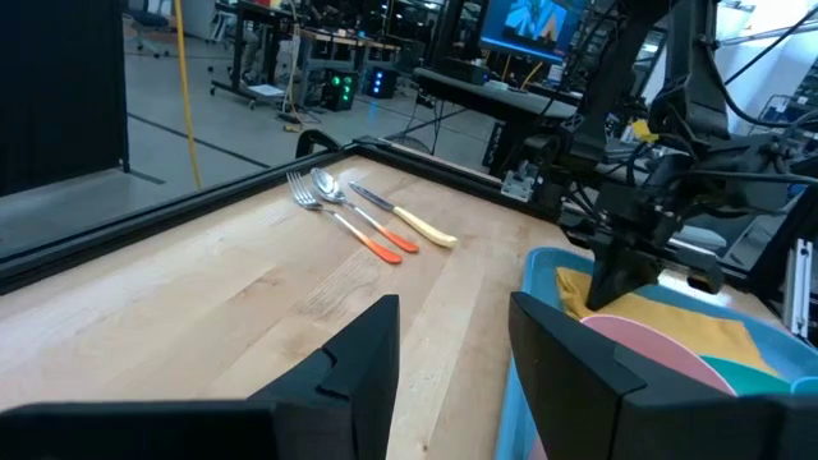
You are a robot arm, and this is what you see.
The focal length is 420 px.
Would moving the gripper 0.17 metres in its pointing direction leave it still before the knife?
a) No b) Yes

b

